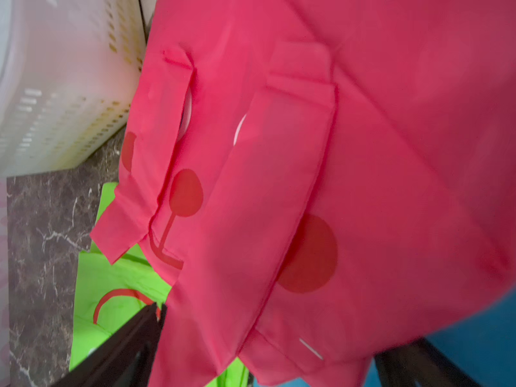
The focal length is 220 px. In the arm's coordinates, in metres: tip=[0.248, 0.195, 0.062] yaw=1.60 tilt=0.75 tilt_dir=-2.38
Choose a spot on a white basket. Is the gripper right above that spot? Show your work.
White basket: at (70, 73)
Where the gripper would land: (280, 302)
Offset right in the image ~ -0.148 m
Offset up in the image ~ 0.135 m
Image right, in the arm's axes = (cos(yaw), sin(yaw)) = (cos(1.60), sin(1.60)) = (-0.029, 1.000)
Image up, in the arm's axes = (-sin(yaw), cos(yaw)) = (-1.000, -0.029)
Move = offset right * image right + offset up * image up = -0.148 * (-0.029, 1.000) + 0.135 * (-1.000, -0.029) = (-0.131, -0.152) m
Goal = tip + move = (0.248, 0.195) + (-0.131, -0.152) = (0.117, 0.043) m
Length of the move = sqrt((-0.131)**2 + (-0.152)**2) = 0.201 m
Lined up (within 0.02 m)? 0.201 >= 0.02, so no
